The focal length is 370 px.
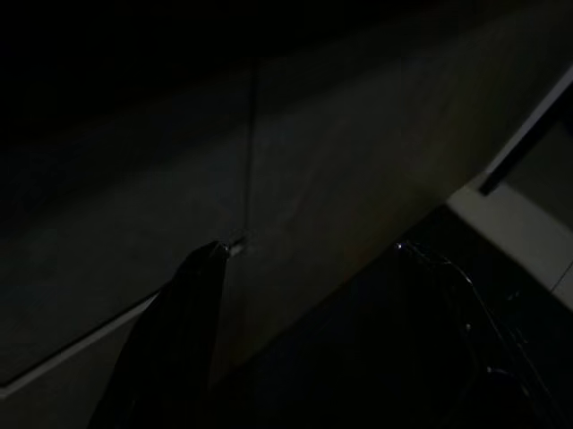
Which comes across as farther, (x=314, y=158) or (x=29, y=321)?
(x=314, y=158)

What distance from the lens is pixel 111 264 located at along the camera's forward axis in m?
0.212

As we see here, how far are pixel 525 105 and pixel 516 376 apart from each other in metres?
0.942

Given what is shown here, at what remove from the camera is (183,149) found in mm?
187

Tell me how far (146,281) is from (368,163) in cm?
25.0

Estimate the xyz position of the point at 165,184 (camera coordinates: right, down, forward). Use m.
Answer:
(-0.066, -0.015, 0.196)

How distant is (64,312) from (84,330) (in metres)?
0.029

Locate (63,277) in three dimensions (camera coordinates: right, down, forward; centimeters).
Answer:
(-12.0, 3.6, 19.4)

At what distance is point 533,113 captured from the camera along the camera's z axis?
953 mm

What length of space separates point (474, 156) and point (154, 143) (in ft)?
2.703

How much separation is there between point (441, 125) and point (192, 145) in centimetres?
39.4

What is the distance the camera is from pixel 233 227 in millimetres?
283

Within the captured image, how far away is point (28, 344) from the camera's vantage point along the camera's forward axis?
212 millimetres

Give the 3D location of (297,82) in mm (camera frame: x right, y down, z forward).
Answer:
(6, -75, 212)

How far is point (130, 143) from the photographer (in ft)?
0.529

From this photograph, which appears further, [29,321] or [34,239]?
[29,321]

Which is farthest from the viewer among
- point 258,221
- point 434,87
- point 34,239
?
point 434,87

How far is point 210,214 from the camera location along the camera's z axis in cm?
24.7

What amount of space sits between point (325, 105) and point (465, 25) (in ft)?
0.564

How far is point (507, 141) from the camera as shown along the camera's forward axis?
1018 mm

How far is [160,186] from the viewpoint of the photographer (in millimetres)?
195

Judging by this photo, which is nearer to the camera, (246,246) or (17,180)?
(17,180)

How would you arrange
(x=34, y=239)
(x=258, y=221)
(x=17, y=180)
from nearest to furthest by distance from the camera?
(x=17, y=180)
(x=34, y=239)
(x=258, y=221)
